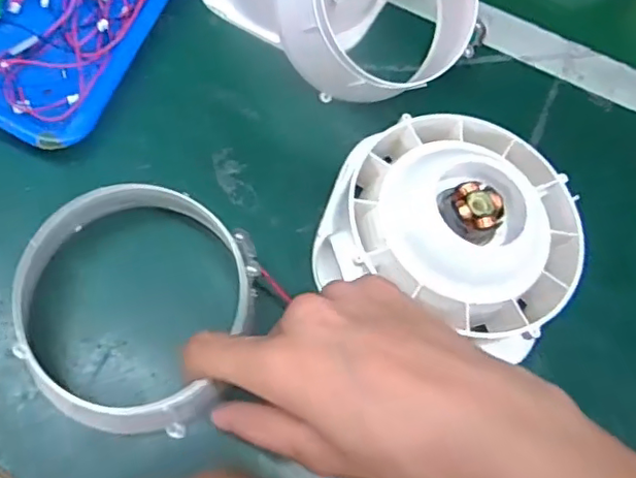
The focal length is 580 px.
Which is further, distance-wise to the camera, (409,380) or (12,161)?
(12,161)

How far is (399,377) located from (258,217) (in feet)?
0.539

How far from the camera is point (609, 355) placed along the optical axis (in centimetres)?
37.9

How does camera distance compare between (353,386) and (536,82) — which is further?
(536,82)

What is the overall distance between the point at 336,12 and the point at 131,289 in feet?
0.736

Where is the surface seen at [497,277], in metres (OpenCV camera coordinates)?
(0.093, 0.018, 0.335)

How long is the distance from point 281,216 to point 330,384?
0.518 ft

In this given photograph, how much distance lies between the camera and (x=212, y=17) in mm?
407

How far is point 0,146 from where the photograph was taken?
1.111ft

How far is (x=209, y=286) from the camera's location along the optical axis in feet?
1.130

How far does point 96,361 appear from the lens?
31.8 cm

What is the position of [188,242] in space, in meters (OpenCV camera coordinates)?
(-0.078, 0.001, 0.344)

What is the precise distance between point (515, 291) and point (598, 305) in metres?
0.082

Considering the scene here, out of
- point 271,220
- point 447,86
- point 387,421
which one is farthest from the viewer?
point 447,86

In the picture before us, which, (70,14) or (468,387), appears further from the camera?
(70,14)

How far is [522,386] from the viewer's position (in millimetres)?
244

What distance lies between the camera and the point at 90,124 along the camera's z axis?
1.125 feet

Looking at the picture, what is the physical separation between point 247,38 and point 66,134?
15.0 cm

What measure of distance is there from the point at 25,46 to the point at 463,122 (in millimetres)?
283

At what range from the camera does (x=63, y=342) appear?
1.027ft

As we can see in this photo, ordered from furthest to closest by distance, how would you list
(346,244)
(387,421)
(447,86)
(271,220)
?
(447,86) → (271,220) → (346,244) → (387,421)

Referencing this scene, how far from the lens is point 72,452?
0.993 ft

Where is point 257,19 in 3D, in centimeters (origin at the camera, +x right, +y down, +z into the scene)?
(-4.5, -16.1, 40.9)
